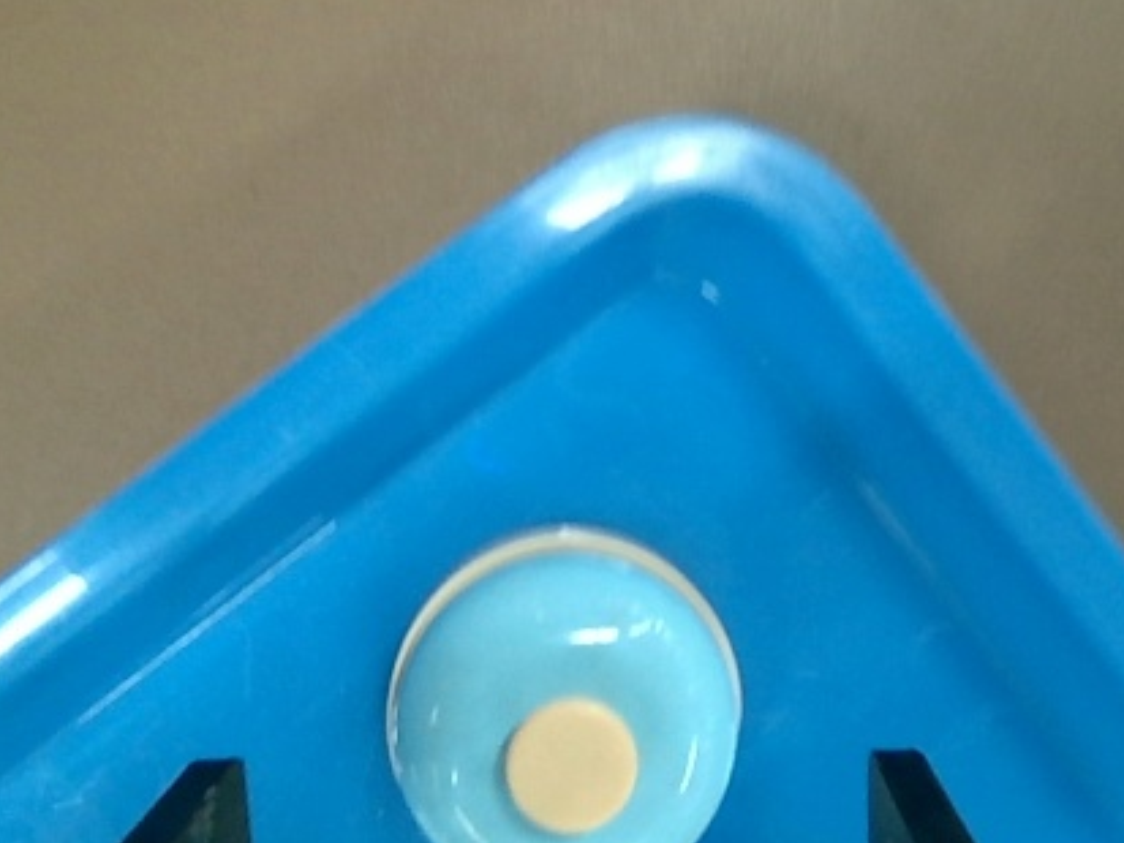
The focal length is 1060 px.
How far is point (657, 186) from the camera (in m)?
0.174
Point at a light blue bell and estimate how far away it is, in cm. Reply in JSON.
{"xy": [567, 751], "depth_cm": 16.5}
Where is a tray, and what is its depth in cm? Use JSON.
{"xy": [679, 172], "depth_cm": 17.5}
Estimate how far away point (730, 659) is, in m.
0.202
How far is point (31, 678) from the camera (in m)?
0.167
